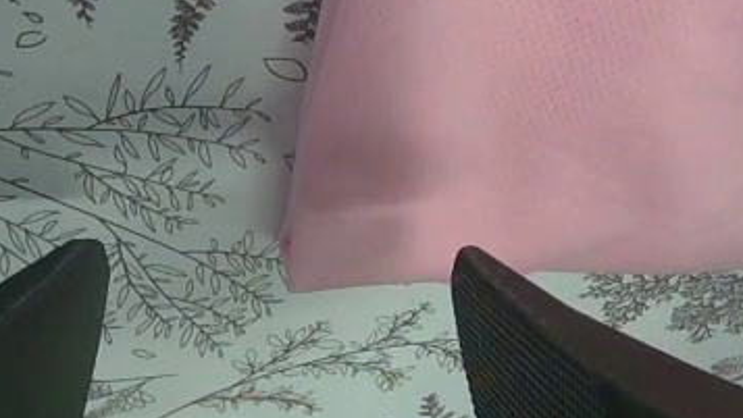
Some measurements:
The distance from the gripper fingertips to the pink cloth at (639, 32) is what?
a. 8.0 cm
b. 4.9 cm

a.

